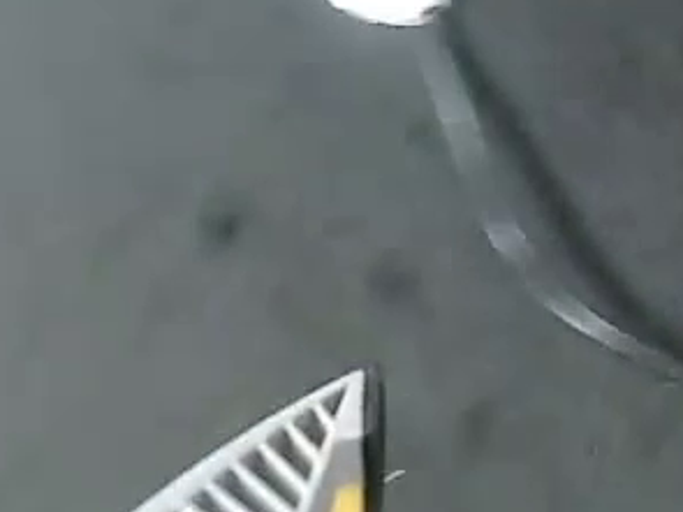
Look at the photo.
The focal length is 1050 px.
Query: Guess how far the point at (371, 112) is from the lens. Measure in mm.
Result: 290
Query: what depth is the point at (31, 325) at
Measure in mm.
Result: 375
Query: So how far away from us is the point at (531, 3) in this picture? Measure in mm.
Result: 261
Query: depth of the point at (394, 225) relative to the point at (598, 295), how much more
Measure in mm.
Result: 38
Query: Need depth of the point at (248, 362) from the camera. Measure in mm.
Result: 311
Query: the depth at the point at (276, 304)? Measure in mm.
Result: 306
